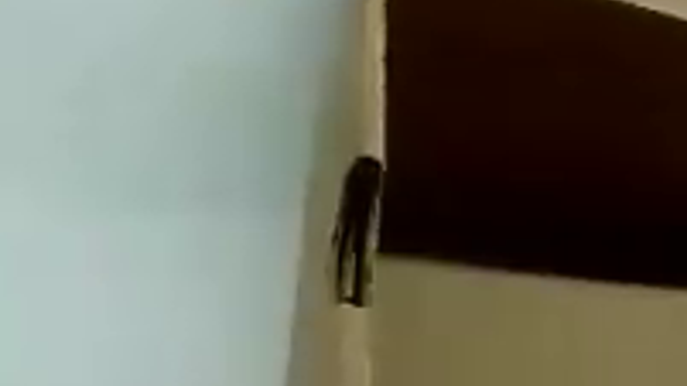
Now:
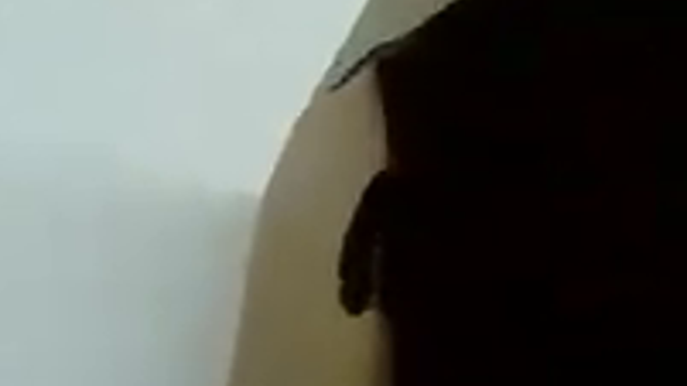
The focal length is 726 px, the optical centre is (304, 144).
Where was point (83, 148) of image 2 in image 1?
[163, 113]
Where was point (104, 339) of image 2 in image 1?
[213, 278]
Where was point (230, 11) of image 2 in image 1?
out of view
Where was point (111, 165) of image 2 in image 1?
[191, 123]
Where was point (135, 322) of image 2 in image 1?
[238, 258]
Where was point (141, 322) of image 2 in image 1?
[244, 257]
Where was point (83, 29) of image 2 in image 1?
[141, 6]
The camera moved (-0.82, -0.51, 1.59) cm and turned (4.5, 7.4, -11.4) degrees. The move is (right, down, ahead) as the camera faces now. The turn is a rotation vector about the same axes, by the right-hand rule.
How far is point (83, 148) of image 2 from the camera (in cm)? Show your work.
Same point in image 1: (163, 113)
Lens distortion: too large to triangulate
Depth by eye ≈ 21.4 cm
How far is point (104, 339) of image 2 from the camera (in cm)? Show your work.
Same point in image 1: (213, 278)
Lens distortion: too large to triangulate
Depth by eye ≈ 17.8 cm
